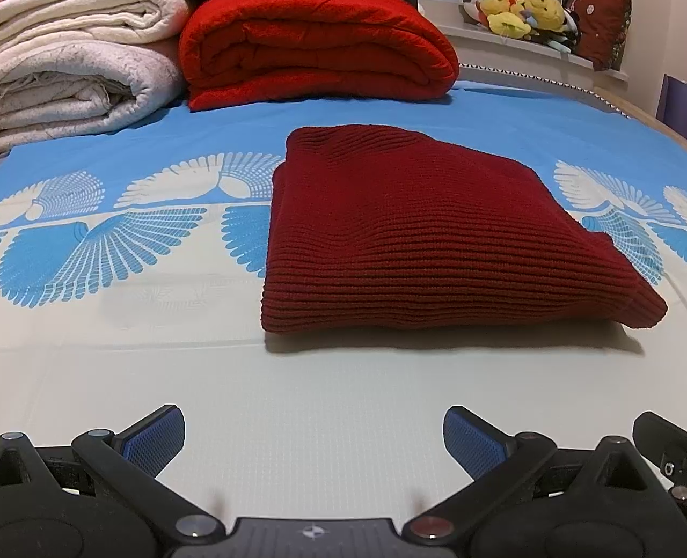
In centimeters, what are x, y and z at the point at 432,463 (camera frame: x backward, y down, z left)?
(-21.6, 10.8, -5.4)

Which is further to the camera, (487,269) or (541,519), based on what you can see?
(487,269)

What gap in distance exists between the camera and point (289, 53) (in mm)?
678

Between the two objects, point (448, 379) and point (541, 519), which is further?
point (448, 379)

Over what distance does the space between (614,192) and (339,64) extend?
553mm

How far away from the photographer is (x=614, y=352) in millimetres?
285

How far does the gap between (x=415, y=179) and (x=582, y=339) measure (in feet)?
0.640

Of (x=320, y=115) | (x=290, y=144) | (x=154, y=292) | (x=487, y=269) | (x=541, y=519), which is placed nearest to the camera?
(x=541, y=519)

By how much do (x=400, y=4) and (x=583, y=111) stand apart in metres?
0.627

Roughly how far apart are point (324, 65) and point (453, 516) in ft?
2.621

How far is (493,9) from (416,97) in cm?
85.1

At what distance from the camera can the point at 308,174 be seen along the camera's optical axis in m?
0.354

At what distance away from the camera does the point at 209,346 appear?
27.7 centimetres

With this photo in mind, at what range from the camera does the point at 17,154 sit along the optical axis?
23.99 inches

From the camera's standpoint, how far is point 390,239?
264 millimetres

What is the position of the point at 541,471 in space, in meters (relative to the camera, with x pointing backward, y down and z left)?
(-0.077, 0.044, -0.047)

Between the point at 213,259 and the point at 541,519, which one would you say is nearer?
the point at 541,519

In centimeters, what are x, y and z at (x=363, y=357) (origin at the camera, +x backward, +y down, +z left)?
(-27.7, 5.4, -1.4)

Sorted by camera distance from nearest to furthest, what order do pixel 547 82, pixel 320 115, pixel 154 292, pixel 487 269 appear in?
pixel 487 269, pixel 154 292, pixel 320 115, pixel 547 82

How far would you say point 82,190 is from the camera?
0.471m

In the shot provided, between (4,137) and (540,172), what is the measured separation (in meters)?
1.096

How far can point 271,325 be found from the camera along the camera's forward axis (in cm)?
26.5

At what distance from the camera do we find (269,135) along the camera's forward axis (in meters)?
0.600
